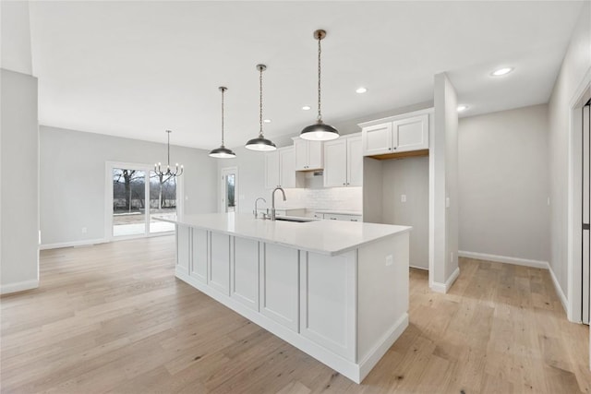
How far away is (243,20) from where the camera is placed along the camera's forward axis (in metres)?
2.14

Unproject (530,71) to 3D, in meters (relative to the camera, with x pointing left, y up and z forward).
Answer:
(-2.75, 1.47, 2.98)

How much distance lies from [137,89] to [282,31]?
95.8 inches

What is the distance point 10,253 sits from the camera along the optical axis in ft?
10.1

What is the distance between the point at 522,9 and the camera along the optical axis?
2014 mm

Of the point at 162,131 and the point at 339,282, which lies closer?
the point at 339,282

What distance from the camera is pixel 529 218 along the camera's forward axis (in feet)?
13.6

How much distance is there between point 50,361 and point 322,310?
202cm

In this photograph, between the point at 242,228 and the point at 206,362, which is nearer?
the point at 206,362

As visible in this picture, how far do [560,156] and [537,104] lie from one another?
5.56 ft

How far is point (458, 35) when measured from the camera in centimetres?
233

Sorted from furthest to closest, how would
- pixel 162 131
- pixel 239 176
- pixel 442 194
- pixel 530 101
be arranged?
pixel 239 176 → pixel 162 131 → pixel 530 101 → pixel 442 194

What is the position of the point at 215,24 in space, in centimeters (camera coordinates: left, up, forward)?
(68, 148, 219)

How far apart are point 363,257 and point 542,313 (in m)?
2.30

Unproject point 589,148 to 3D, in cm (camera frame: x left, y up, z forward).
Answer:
(-270, 45, 234)

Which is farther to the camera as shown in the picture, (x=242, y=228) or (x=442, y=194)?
(x=442, y=194)

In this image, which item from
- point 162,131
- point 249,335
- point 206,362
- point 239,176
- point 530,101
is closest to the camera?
point 206,362

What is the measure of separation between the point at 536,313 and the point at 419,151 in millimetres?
2197

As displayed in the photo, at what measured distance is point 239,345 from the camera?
2.06m

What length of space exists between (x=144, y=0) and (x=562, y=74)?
4142 mm

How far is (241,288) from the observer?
2.57 m

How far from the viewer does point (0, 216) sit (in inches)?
119

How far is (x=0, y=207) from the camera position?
302cm
